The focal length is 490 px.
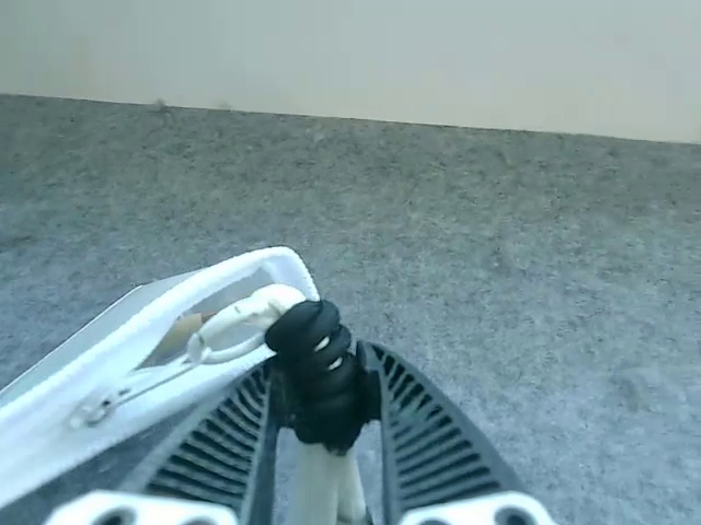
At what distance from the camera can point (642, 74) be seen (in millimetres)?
418

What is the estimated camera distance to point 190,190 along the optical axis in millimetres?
395

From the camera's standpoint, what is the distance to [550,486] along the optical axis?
0.244 m

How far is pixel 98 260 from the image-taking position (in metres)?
0.347

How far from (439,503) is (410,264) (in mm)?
265

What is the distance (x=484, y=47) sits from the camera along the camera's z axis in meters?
0.405

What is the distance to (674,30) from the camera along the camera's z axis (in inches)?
15.32

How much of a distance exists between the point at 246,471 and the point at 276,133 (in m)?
0.393

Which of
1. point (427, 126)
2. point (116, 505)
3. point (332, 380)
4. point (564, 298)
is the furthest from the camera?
point (427, 126)

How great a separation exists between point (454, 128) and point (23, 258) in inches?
14.08

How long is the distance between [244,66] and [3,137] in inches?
9.12

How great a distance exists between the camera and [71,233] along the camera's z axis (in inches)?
14.36

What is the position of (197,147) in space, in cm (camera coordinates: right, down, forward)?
(-14.5, -10.2, 43.3)

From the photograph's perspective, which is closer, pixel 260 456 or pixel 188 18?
pixel 260 456

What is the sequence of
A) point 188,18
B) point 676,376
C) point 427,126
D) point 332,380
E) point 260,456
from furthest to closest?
1. point 427,126
2. point 188,18
3. point 676,376
4. point 332,380
5. point 260,456

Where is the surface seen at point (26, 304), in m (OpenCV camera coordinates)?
(-0.219, 0.027, 0.322)

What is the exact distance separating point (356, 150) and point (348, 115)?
44 mm

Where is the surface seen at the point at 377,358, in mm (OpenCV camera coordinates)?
(3, 24, 122)

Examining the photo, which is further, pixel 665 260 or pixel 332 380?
pixel 665 260

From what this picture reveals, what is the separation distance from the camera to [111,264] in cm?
34.5

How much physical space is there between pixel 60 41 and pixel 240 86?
0.152 metres

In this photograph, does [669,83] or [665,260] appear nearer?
[665,260]

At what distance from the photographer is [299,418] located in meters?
0.116
